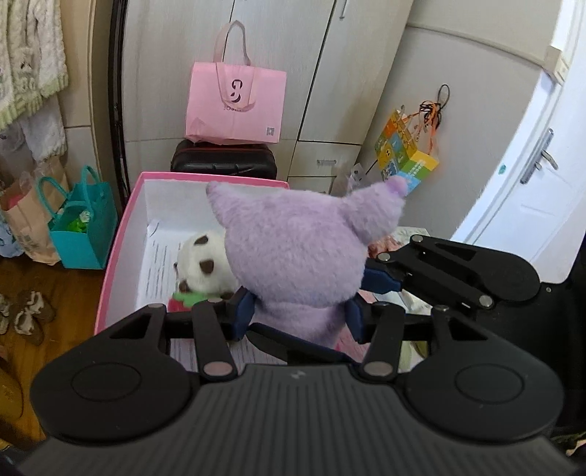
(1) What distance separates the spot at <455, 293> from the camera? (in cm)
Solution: 11.3 cm.
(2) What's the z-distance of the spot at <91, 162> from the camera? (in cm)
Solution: 91.7 cm.
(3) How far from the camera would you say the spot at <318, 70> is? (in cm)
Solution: 91.8 cm.
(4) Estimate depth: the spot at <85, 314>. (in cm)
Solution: 78.9 cm.
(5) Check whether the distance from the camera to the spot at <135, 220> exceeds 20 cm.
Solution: Yep.
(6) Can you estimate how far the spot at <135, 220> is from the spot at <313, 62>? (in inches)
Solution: 34.9 in.
